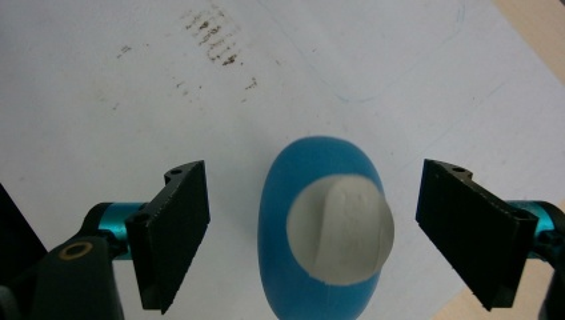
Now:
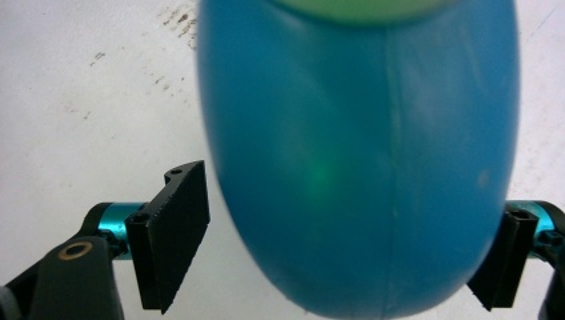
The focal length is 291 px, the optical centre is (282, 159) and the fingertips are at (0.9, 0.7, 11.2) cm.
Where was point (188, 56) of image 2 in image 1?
[206, 66]
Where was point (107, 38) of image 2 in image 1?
[132, 31]
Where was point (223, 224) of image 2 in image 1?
[223, 223]
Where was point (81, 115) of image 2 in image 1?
[110, 105]
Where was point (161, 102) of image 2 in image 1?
[181, 105]
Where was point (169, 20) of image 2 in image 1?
[191, 25]
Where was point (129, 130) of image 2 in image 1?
[153, 127]
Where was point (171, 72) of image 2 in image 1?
[190, 79]
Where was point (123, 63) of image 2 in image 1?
[147, 60]
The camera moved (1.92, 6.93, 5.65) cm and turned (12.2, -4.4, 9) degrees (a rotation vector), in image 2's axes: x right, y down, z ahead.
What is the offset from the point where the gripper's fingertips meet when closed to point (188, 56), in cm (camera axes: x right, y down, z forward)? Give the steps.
In image 1: (206, 66)
Lens distortion: small
Without the rotation = (206, 66) rotated by (-12.2, 4.4, -9) degrees = (224, 142)
Parallax in y = 142 - 56 = 86 px
Pixels from centre = 142 - 159 = -17 px
Depth = (focal length * move down - pixels from centre * move ahead) / parallax = (291 * 6.93 - (-17) * 5.65) / 86 = (2016.63 - (-96.05)) / 86 = 2112.68 / 86 = 24.6 cm
Right of the camera = (x - centre x) * depth / focal length = (188 - 282) * 24.6 / 291 = -7.9 cm
Down from the camera = (y - centre y) * depth / focal length = (56 - 159) * 24.6 / 291 = -8.7 cm
Offset = (right, down, depth) - fingertips = (-7.9, -8.7, 24.6) - (0.9, 0.7, 11.2) = (-8.8, -9.4, 13.4) cm
Between the fingers? no
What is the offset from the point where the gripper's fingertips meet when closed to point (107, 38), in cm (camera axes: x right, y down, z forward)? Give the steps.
In image 1: (132, 31)
Lens distortion: small
Without the rotation = (132, 31) rotated by (-12.2, 4.4, -9) degrees = (155, 123)
Parallax in y = 123 - 38 = 85 px
Pixels from centre = 123 - 159 = -36 px
Depth = (focal length * move down - pixels from centre * move ahead) / parallax = (291 * 6.93 - (-36) * 5.65) / 85 = (2016.63 - (-203.4)) / 85 = 2220.03 / 85 = 26.1 cm
Right of the camera: about -15.9 cm
Down from the camera: about -11.0 cm
Offset = (right, down, depth) - fingertips = (-15.9, -11.0, 26.1) - (0.9, 0.7, 11.2) = (-16.8, -11.7, 14.9) cm
Between the fingers? no
